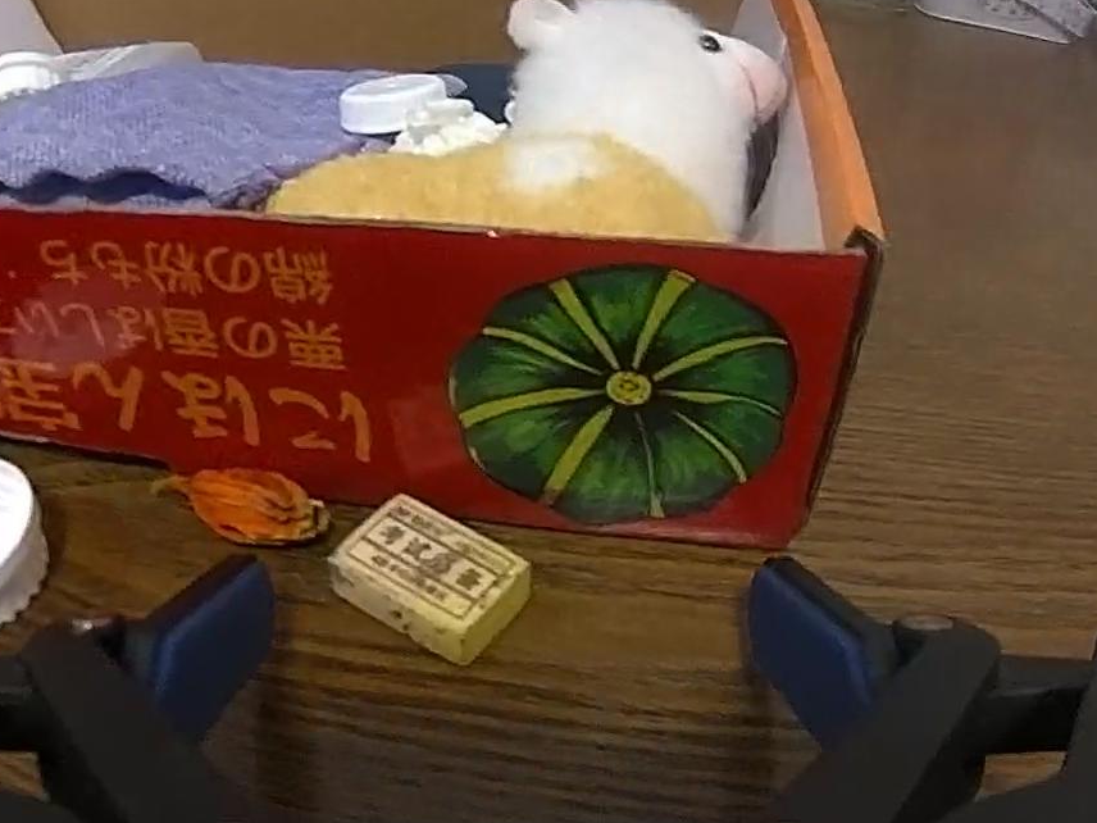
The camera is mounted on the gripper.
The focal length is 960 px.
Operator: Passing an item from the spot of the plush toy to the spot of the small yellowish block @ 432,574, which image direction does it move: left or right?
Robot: left
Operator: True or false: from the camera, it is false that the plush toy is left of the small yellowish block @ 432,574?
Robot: true
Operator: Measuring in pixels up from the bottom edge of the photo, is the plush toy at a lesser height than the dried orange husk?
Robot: no
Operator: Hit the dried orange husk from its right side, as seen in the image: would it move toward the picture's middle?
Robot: no
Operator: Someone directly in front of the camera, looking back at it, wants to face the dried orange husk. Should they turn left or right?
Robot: right
